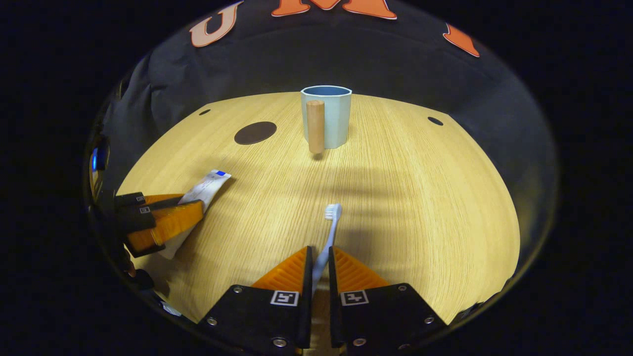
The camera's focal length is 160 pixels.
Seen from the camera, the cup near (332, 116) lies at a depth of 20.4 cm.
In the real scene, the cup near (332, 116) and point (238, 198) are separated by 18.2 cm, point to point.
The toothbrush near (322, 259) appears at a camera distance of 13.5 cm.
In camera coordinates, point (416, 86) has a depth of 37.1 cm.
